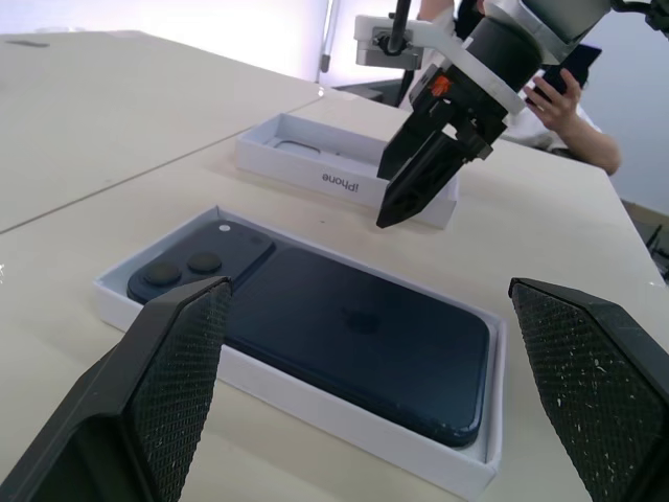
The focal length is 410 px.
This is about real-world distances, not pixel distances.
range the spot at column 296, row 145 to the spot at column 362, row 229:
6 inches
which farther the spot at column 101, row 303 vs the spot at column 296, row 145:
the spot at column 296, row 145
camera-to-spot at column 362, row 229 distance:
12 inches
